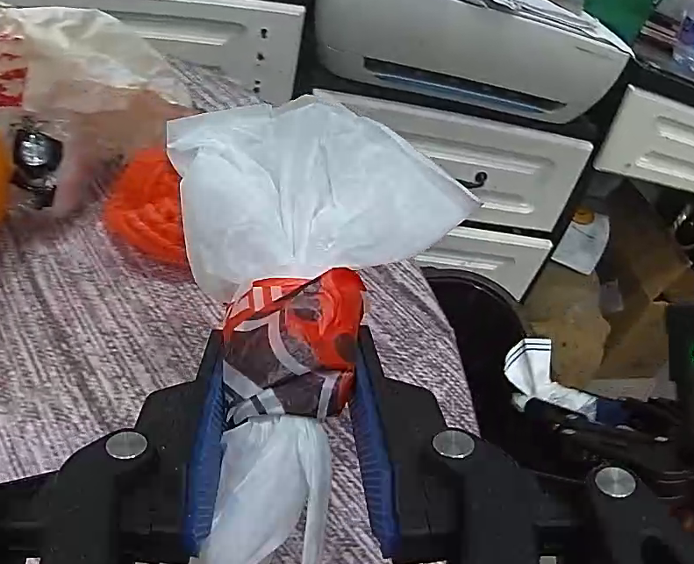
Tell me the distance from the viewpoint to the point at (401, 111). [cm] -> 68.2 cm or so.
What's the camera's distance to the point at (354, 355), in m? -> I'd say 0.115 m.
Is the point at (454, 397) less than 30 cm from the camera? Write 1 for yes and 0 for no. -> 1
